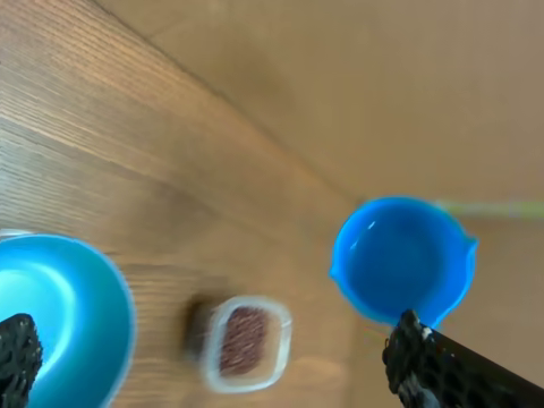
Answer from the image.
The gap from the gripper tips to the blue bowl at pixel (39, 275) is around 28.2 centimeters.
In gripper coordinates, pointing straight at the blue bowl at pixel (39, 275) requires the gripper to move down.
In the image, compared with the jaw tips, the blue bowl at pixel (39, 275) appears higher.
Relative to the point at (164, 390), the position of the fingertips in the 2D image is higher.
